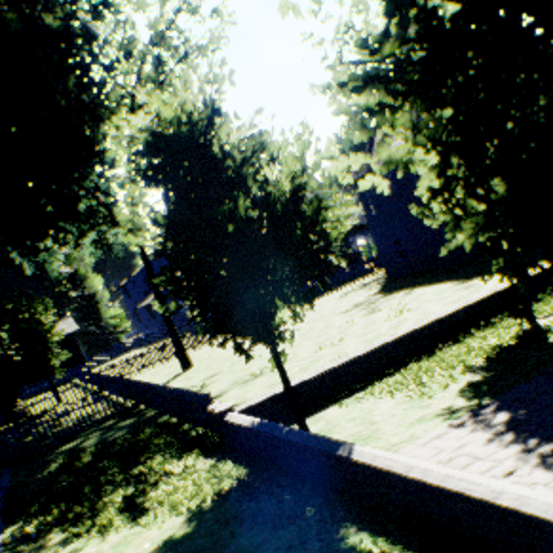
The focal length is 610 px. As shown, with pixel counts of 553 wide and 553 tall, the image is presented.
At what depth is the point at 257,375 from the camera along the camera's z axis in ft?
76.2

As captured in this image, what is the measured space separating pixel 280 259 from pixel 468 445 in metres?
5.12

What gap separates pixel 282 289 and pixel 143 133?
13.7 ft

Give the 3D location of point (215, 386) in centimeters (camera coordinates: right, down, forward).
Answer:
(-247, 452, 2416)

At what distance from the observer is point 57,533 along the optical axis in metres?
12.4

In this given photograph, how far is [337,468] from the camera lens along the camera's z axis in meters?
9.22

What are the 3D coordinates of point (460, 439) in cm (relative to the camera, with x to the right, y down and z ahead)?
(306, 273, 980)

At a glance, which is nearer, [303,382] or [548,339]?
[548,339]

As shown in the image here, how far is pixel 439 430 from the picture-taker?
10562 millimetres

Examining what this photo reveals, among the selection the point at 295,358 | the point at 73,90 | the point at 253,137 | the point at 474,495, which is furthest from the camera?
the point at 73,90

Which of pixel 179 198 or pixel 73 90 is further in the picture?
pixel 73 90

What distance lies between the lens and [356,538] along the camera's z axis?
768 centimetres

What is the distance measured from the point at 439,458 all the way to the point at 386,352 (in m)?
7.02

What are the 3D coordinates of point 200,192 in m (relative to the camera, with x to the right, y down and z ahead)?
(-1.52, -1.57, 12.58)

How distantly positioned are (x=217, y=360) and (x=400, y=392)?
781 inches

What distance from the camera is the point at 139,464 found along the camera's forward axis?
1583 centimetres

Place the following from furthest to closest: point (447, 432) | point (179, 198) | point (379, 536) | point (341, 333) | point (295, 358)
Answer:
point (341, 333)
point (295, 358)
point (179, 198)
point (447, 432)
point (379, 536)

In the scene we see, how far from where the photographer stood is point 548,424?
918cm

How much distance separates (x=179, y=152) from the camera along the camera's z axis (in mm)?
12306

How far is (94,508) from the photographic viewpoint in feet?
43.2

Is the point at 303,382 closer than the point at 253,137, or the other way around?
the point at 253,137

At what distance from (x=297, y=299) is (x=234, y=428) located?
12.2 ft

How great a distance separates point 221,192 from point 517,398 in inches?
260
